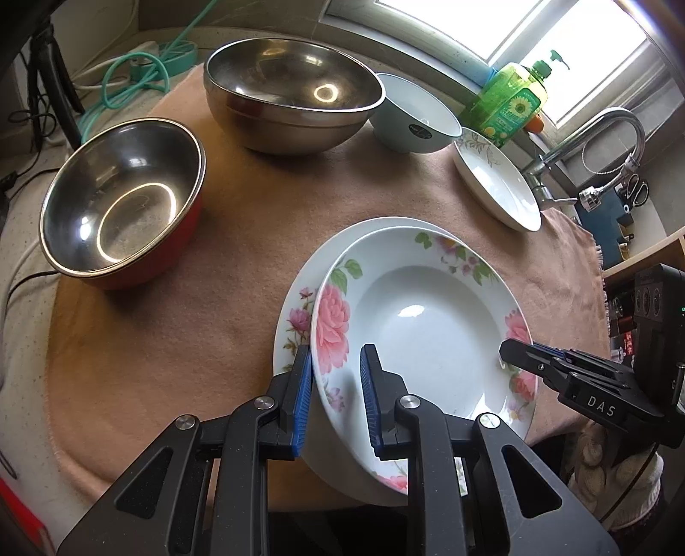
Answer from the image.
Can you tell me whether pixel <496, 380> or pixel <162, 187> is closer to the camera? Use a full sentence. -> Looking at pixel <496, 380> and pixel <162, 187>, what sits nearer the lens is pixel <162, 187>.
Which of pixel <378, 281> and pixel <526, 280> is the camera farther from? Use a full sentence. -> Between pixel <378, 281> and pixel <526, 280>, the greater distance from the camera belongs to pixel <526, 280>.
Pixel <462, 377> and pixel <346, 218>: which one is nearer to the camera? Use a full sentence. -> Between pixel <462, 377> and pixel <346, 218>, the one more in the foreground is pixel <462, 377>.
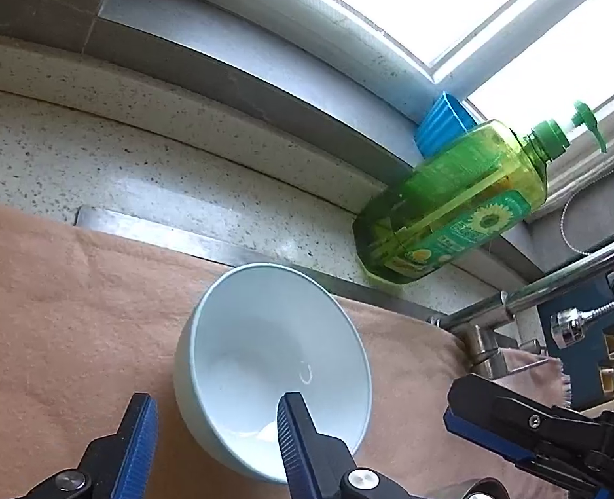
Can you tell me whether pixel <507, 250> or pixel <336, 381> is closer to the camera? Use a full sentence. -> Looking at pixel <507, 250> and pixel <336, 381>, what sits nearer the lens is pixel <336, 381>.
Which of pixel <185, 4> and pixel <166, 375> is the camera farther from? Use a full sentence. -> Between pixel <185, 4> and pixel <166, 375>, the greater distance from the camera belongs to pixel <185, 4>.
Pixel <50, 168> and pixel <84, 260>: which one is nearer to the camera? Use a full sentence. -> Between pixel <50, 168> and pixel <84, 260>, the one more in the foreground is pixel <84, 260>.
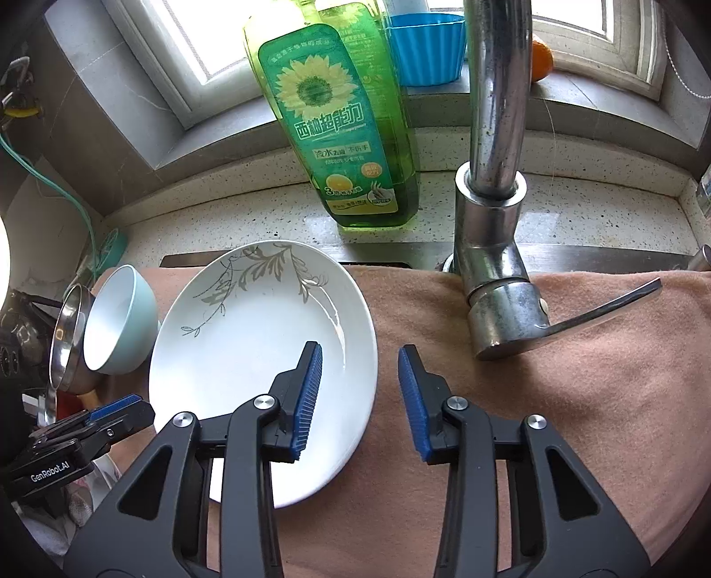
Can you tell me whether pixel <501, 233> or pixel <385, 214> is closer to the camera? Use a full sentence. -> Looking at pixel <501, 233> and pixel <385, 214>, what sits nearer the lens is pixel <501, 233>.
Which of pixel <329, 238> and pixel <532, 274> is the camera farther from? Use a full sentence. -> Between pixel <329, 238> and pixel <532, 274>, the greater distance from the camera belongs to pixel <329, 238>.
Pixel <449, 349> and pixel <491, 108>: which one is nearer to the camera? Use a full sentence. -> Between pixel <449, 349> and pixel <491, 108>, the one more in the foreground is pixel <491, 108>.
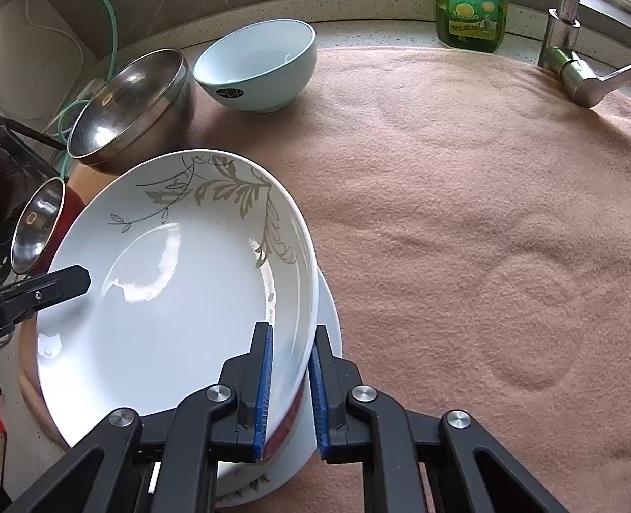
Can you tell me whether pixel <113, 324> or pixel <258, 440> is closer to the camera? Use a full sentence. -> Looking at pixel <113, 324> and pixel <258, 440>, what sits nearer the lens is pixel <258, 440>.
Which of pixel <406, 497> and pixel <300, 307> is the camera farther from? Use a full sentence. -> Between pixel <406, 497> and pixel <300, 307>, the greater distance from the camera belongs to pixel <300, 307>.
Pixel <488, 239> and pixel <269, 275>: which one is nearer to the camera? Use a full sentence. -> Between pixel <488, 239> and pixel <269, 275>, the one more in the foreground is pixel <269, 275>.
